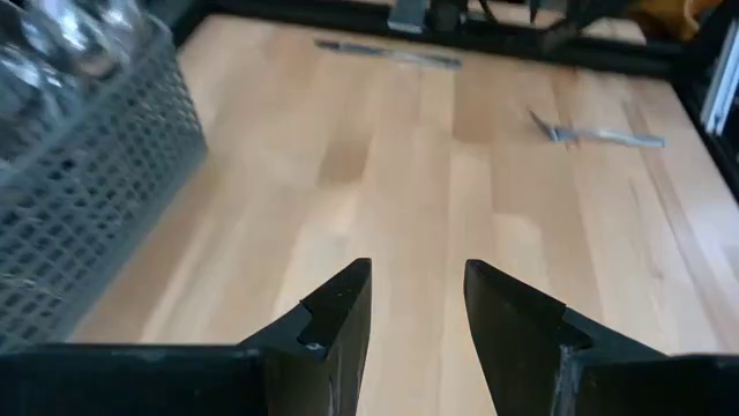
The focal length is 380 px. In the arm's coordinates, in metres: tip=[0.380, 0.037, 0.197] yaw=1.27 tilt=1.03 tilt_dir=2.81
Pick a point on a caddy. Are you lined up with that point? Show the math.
Caddy: at (80, 173)
Going straight down, the gripper lands: below the image
Error right in the image ≈ -0.208 m
Error up in the image ≈ 0.128 m
Image right, in the arm's axes = (cos(yaw), sin(yaw)) = (cos(1.27), sin(1.27)) = (0.296, 0.955)
Image up, in the arm's axes = (-sin(yaw), cos(yaw)) = (-0.955, 0.296)
Move = error right · image right + error up · image up = -0.208 · (0.296, 0.955) + 0.128 · (-0.955, 0.296) = (-0.184, -0.161) m
New position = tip + move = (0.380, 0.037) + (-0.184, -0.161) = (0.196, -0.124) m
Length of the move = √((-0.184)² + (-0.161)²) = 0.244 m
Lined up (within 0.02 m)? 0.244 ≥ 0.02, so no
